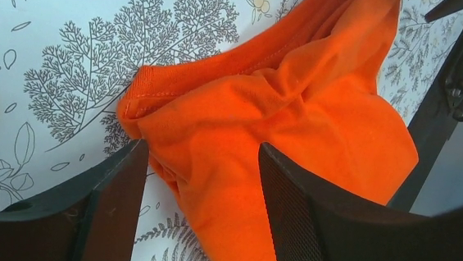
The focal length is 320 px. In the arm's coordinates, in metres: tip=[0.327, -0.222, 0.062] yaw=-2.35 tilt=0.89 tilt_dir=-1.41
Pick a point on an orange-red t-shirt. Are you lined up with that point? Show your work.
Orange-red t-shirt: at (291, 121)
Where the gripper would land if it went straight down: (181, 139)
Gap right in the picture ~ 0.081 m
Gap up in the picture ~ 0.000 m
Picture right, in the arm's axes = (cos(yaw), sin(yaw)) = (cos(-2.35), sin(-2.35)) = (-0.703, -0.711)
Picture up, in the arm's axes = (-sin(yaw), cos(yaw)) = (0.711, -0.703)
Move = gap right * picture right + gap up * picture up = 0.081 * (-0.703, -0.711) + 0.000 * (0.711, -0.703) = (-0.057, -0.058) m
Target = tip + move = (0.327, -0.222) + (-0.057, -0.058) = (0.270, -0.280) m
Distance to move = sqrt((-0.057)**2 + (-0.058)**2) = 0.081 m
Lined up (within 0.02 m)? 0.081 >= 0.02, so no
